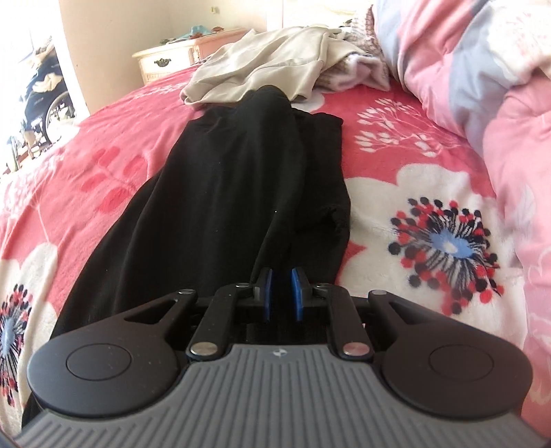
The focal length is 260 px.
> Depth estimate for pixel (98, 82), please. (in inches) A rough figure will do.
42 inches.
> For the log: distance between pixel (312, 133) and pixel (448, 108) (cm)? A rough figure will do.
It's about 18 centimetres.
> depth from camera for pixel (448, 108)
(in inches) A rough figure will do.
9 inches or so.
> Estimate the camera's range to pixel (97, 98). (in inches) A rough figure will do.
Pixel (97, 98) sits about 44 inches away.
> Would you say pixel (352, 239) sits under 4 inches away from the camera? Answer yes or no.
no
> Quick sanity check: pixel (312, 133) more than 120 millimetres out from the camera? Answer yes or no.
yes
